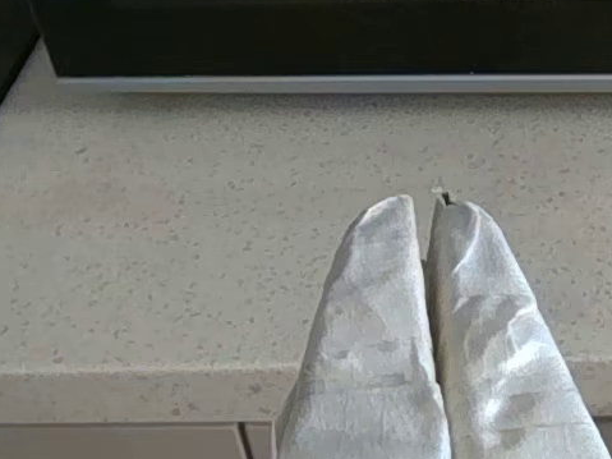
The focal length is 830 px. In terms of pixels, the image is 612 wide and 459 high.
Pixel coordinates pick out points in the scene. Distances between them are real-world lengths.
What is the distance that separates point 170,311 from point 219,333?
28 mm

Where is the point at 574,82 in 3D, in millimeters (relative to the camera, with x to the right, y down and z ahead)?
(149, -81, 454)

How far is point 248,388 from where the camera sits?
368 millimetres

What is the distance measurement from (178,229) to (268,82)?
10.9 centimetres

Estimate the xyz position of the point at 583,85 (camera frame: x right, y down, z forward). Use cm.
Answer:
(15.4, -8.0, 45.3)

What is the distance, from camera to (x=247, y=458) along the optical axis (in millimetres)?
401

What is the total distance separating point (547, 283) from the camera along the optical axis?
0.37 metres

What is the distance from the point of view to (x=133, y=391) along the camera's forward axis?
375 mm

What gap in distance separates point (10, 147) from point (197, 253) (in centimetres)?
15.7

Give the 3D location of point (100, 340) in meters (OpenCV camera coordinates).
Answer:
(-0.094, 0.052, 0.380)

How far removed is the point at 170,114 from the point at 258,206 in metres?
0.11

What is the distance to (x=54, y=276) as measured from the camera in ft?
1.35

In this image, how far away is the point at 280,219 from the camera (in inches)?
16.66

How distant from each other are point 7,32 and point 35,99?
0.288 ft

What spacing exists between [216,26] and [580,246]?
0.23 meters

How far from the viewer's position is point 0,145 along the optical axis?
496mm

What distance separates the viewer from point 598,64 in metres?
0.44

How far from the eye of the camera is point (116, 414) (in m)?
0.39
